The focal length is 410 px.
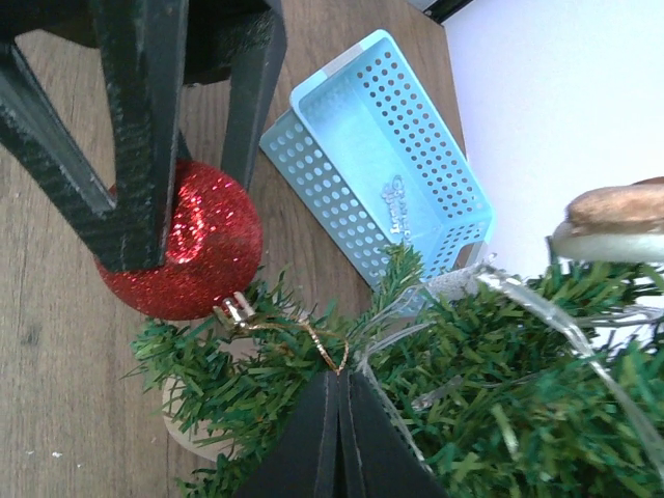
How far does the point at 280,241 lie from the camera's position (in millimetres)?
424

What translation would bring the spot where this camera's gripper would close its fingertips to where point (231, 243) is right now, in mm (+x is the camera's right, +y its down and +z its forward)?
(-29, -36, 18)

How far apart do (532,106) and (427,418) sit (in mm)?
674

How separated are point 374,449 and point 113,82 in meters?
0.086

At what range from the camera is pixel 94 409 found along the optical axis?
0.287 meters

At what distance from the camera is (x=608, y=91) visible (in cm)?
58.4

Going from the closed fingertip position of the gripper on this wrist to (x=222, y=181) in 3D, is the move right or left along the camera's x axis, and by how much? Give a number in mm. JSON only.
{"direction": "left", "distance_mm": 33}

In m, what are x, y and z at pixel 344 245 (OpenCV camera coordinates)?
(0.017, -0.004, 0.462)

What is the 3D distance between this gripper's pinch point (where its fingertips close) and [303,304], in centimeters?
33.2

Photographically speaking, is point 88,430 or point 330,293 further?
point 330,293

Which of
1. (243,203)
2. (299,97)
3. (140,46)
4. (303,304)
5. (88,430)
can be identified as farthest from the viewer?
(303,304)

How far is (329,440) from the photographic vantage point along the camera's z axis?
6.4 cm

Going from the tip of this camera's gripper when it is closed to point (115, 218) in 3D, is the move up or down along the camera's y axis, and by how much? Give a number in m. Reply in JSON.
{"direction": "up", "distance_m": 0.042}

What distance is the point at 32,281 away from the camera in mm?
279

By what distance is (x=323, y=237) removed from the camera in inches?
18.22

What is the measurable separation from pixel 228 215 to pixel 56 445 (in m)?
0.262

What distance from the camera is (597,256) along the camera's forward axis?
3.82 inches

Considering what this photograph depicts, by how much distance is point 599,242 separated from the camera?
0.093 metres

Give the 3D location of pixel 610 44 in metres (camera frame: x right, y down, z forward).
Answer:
(0.409, -0.298, 0.584)

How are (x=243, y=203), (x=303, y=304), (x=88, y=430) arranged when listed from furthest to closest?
(x=303, y=304), (x=88, y=430), (x=243, y=203)

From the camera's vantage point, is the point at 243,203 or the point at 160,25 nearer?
the point at 160,25

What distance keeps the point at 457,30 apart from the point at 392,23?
0.649 feet

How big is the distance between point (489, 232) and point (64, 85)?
0.494m

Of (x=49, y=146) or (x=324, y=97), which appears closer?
(x=49, y=146)

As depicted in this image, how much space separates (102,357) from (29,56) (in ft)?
0.770

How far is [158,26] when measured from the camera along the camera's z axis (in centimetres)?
8.2

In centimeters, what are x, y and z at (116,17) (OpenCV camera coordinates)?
(-4.2, -4.6, 7.9)
